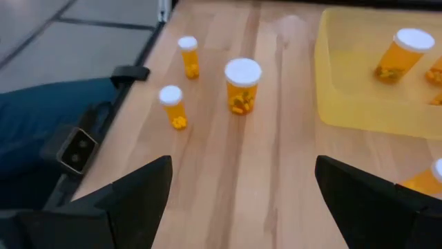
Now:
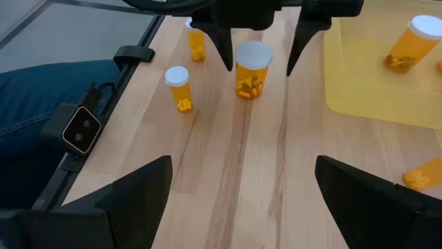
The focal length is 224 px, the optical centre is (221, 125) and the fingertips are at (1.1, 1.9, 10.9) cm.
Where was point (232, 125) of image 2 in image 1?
[226, 141]
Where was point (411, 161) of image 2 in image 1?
[404, 171]
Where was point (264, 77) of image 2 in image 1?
[255, 93]
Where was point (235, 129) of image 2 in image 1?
[229, 145]
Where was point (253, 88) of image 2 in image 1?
[245, 103]
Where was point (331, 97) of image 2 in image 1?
[323, 111]
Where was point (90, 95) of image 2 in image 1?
[87, 115]
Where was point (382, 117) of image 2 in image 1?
[375, 128]
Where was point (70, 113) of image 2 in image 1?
[67, 135]
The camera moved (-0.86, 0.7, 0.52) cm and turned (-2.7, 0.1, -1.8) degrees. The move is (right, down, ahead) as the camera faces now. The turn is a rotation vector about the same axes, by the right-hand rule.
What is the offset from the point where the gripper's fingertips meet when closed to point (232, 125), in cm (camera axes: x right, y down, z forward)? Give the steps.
In image 1: (226, 141)
Lens distortion: small
Without the rotation = (226, 141) rotated by (2.7, -0.1, 1.8) degrees = (225, 131)
Disparity in x = 225 - 232 = -7 px, too small to triangulate
Depth ~ 29.0 cm
Right of the camera = (x - centre x) * depth / focal length = (232 - 221) * 29.0 / 224 = 1.4 cm
Down from the camera = (y - centre y) * depth / focal length = (125 - 125) * 29.0 / 224 = 0.0 cm
From the fingertips = (right, down, depth) - fingertips = (1.4, 0.0, 29.0) - (1.1, 1.9, 10.9) = (0.3, -1.9, 18.1) cm
Is that point where the fingertips would close? no
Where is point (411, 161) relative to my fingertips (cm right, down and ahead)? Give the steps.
In image 1: (404, 171)
Lens distortion: small, but the point shifts too little to triangulate reliably
Depth ~ 26.4 cm
Right of the camera ~ 22.7 cm
Down from the camera ~ 4.3 cm
From the fingertips = (right, down, depth) - fingertips = (22.7, 4.3, 26.4) - (1.1, 1.9, 10.9) = (21.6, 2.4, 15.5) cm
Is that point where the fingertips would close? no
